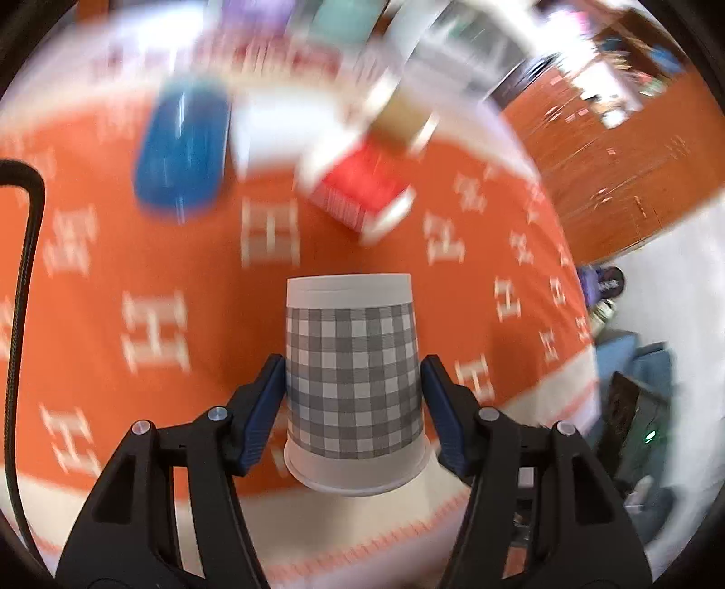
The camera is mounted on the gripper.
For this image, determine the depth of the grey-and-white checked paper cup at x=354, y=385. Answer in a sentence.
The estimated depth of the grey-and-white checked paper cup at x=354, y=385 from the camera is 9.3 cm.
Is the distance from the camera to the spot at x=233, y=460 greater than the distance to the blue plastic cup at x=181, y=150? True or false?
false
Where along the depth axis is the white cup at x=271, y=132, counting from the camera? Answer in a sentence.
In this image, the depth of the white cup at x=271, y=132 is roughly 20.2 cm.
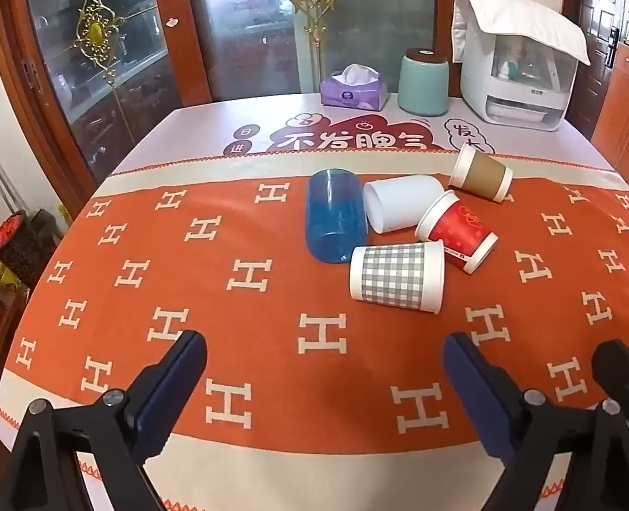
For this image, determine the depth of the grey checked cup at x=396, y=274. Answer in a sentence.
The estimated depth of the grey checked cup at x=396, y=274 from the camera is 27.3 cm.
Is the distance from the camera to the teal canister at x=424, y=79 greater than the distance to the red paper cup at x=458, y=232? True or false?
true
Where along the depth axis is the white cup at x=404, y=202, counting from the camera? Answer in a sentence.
In this image, the depth of the white cup at x=404, y=202 is roughly 34.6 cm.
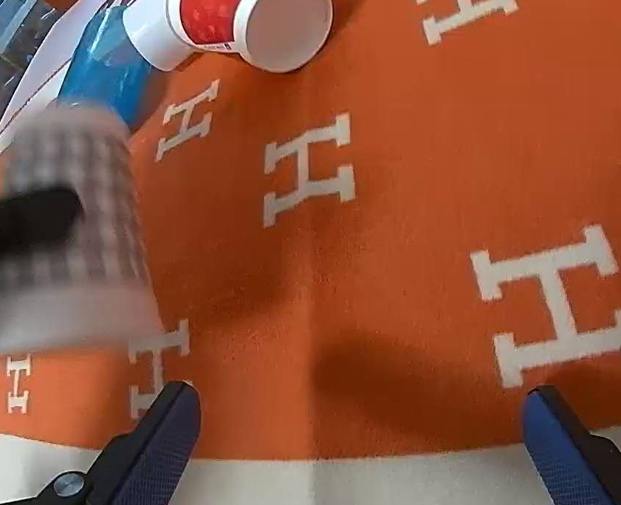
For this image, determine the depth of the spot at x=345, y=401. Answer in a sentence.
The estimated depth of the spot at x=345, y=401 from the camera is 15.1 cm.
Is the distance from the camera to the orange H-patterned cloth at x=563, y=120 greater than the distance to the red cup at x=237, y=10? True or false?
false
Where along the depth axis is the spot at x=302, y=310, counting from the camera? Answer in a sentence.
In this image, the depth of the spot at x=302, y=310 is roughly 17.4 cm.
